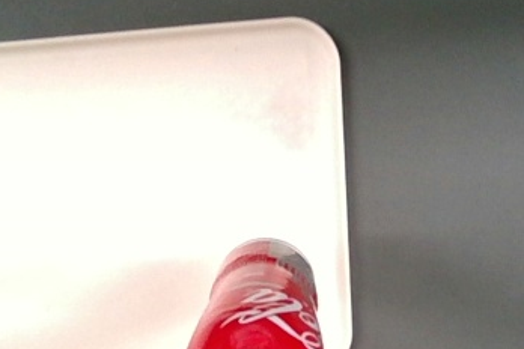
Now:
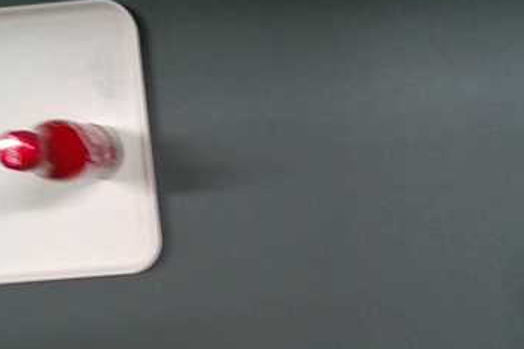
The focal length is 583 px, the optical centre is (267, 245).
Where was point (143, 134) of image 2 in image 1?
[337, 197]
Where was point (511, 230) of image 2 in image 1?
out of view
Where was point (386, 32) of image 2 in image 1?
out of view
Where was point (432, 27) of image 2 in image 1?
out of view
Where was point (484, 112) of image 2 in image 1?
out of view
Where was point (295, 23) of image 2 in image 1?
out of view
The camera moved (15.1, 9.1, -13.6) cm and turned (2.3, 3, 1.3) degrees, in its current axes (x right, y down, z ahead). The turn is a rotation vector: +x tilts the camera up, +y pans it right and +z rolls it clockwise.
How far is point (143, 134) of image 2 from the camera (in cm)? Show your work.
In image 1: (337, 197)
Lens distortion: small
With the camera's turn undone = (337, 197) rotated by (-2.3, -3, -1.3) degrees = (305, 219)
Shift in x = 305 − 143 = 162 px
Pixels from centre = 305 − 267 = 38 px
Depth = (focal length × move right − pixels from centre × move ahead) ÷ shift = (583 × 15.1 − 38 × (-13.6)) ÷ 162 = (8803.3 − (-516.8)) ÷ 162 = 9320.1 ÷ 162 = 57.5 cm
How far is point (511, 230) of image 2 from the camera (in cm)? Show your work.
In image 1: out of view, so can't triangulate
Estimated depth ≈ 58.9 cm
